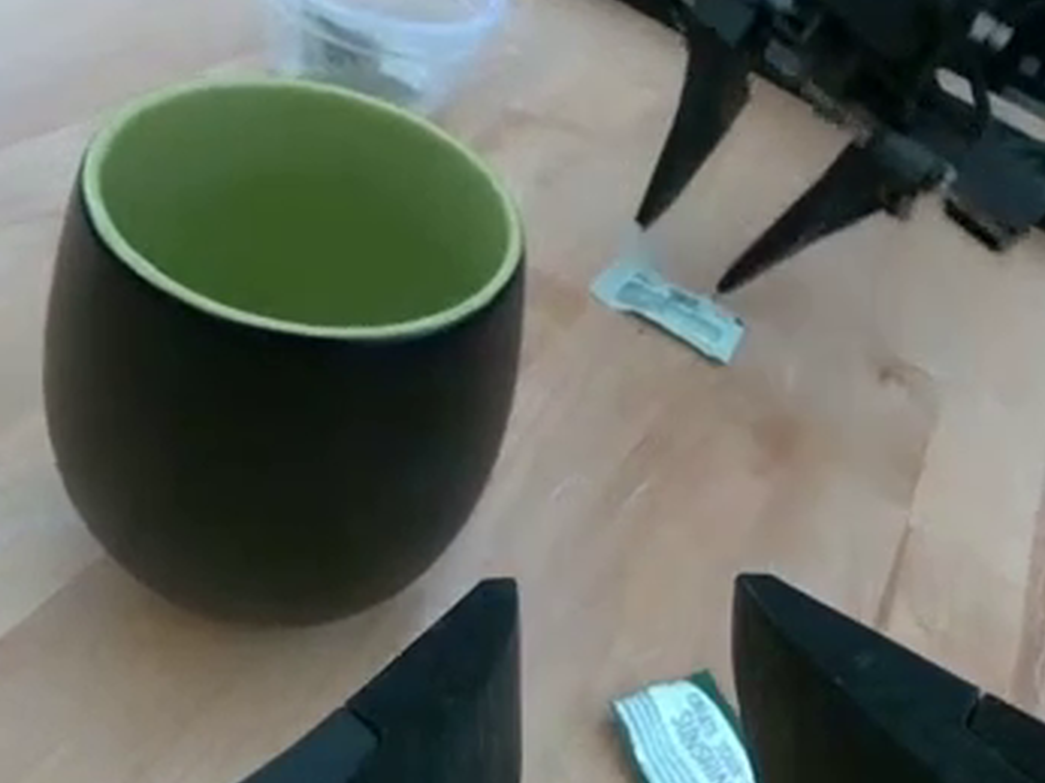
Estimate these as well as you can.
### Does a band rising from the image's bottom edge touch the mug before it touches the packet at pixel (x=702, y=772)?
no

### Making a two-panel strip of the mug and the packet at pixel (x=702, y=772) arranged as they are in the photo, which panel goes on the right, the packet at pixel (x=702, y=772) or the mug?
the packet

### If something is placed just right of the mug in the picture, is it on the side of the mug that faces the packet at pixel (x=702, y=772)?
yes

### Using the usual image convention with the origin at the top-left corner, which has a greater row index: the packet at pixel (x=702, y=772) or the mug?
the packet

